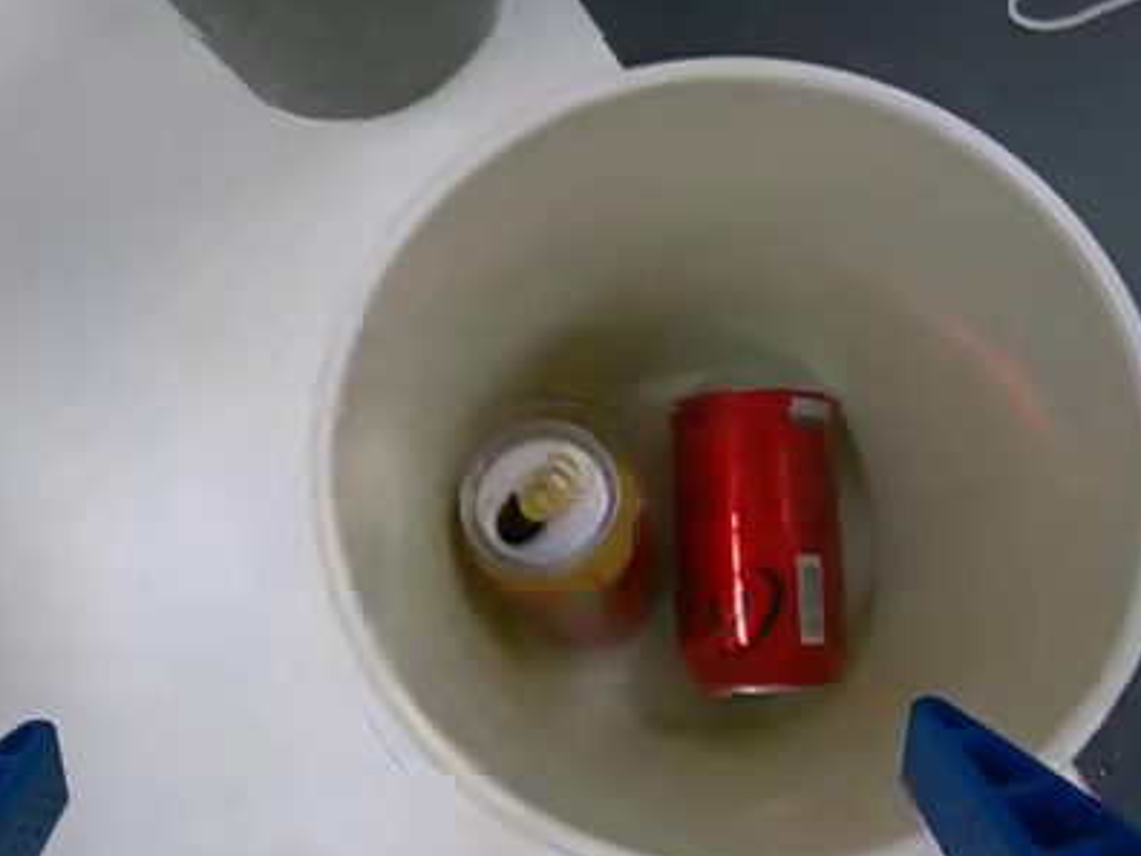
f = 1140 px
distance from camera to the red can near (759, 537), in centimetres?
roughly 42.5 cm
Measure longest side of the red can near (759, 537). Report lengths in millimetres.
roughly 113 mm
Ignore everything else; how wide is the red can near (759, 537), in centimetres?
roughly 6.1 cm
